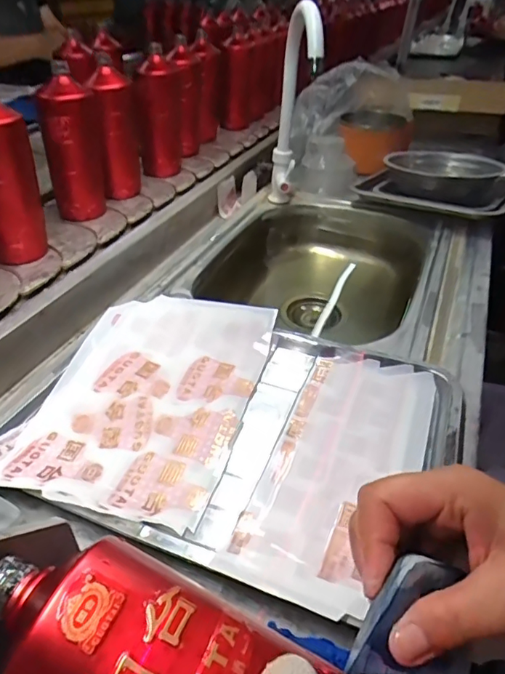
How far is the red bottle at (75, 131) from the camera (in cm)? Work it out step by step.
Opposite edges: (58, 60), (83, 221)
Actual span ~ 24.3 cm
Span in the image = sqrt((83 - 58)**2 + (221 - 60)**2) = 163 px
Focal length ~ 500 px
Distance from the camera = focal length * actual span / span in the image = 500 * 24.3 / 163 = 74.5 cm
